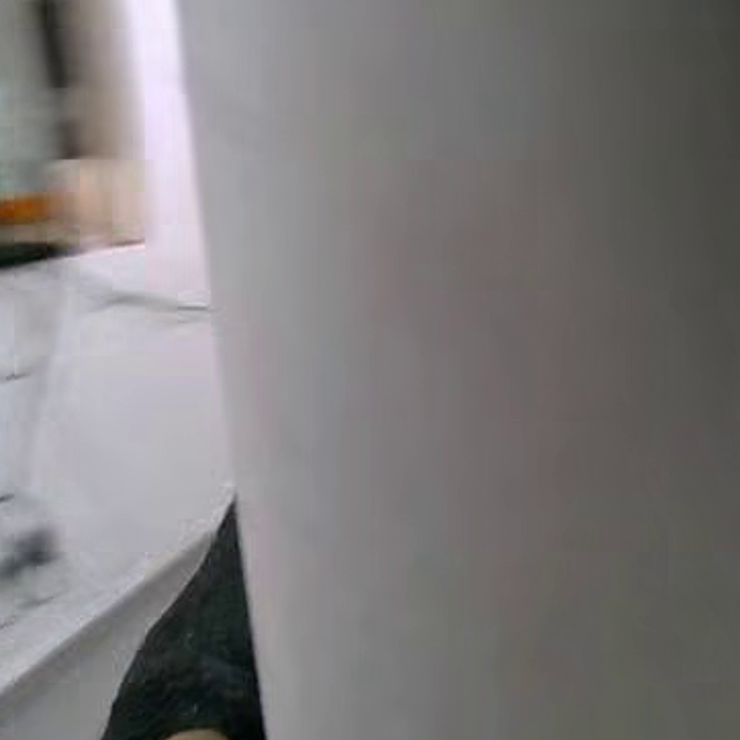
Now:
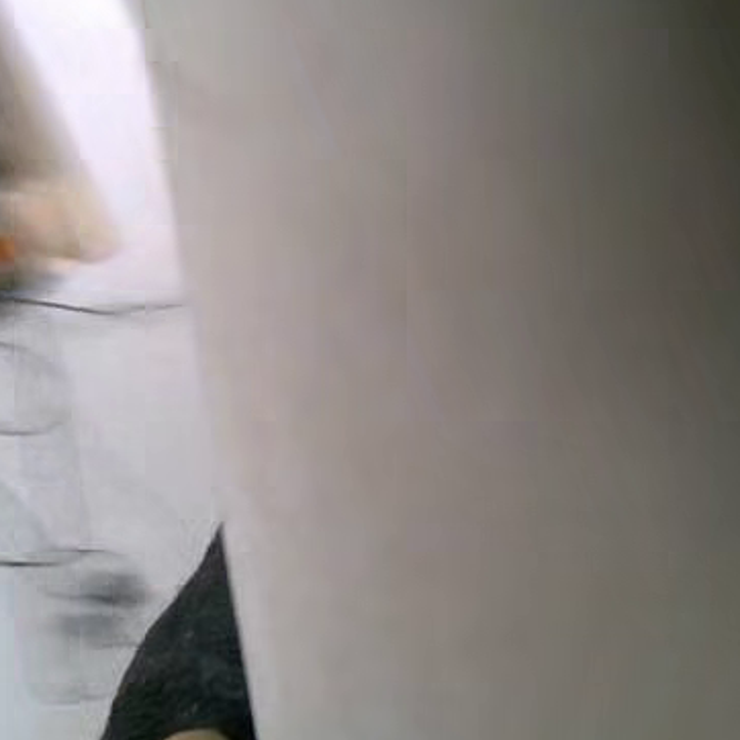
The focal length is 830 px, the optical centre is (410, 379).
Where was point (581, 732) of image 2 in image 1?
out of view
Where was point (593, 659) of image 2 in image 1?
out of view
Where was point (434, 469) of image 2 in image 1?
out of view
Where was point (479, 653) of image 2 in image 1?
out of view
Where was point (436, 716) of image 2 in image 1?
out of view
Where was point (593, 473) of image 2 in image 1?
out of view
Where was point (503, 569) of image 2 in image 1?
out of view
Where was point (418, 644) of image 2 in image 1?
out of view
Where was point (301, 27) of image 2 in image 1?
out of view
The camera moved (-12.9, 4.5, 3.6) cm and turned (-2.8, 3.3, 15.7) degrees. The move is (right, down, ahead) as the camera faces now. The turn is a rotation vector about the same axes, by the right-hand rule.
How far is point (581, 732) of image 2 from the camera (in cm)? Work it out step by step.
In image 1: out of view, so can't triangulate
Depth by eye ≈ 6.2 cm
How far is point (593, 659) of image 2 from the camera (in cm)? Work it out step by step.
In image 1: out of view, so can't triangulate
Depth by eye ≈ 6.2 cm
